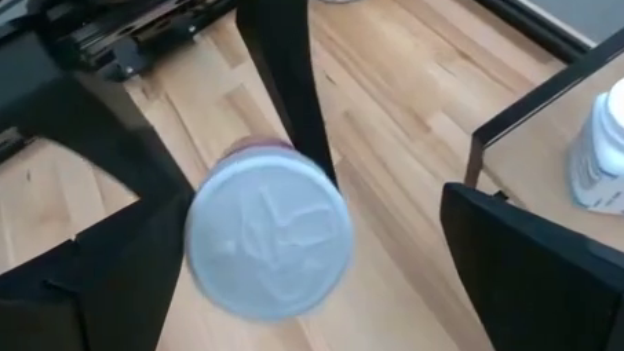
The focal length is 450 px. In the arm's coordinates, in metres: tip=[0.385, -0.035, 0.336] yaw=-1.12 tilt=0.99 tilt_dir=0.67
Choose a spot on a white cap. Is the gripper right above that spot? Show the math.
White cap: at (270, 238)
Where the gripper would land: (320, 198)
Offset right in the picture ≈ -0.010 m
Offset up in the picture ≈ -0.012 m
Picture right, in the arm's axes = (cos(yaw), sin(yaw)) = (cos(-1.12), sin(-1.12)) = (0.436, -0.900)
Picture up, in the arm's axes = (-sin(yaw), cos(yaw)) = (0.900, 0.436)
Move = offset right × picture right + offset up × picture up = -0.010 × (0.436, -0.900) + (-0.012) × (0.900, 0.436) = (-0.015, 0.004) m
New position = tip + move = (0.385, -0.035) + (-0.015, 0.004) = (0.370, -0.031) m
Distance to move = √((-0.015)² + 0.004²) = 0.016 m
Lined up (within 0.02 m)? 0.016 < 0.02, so yes
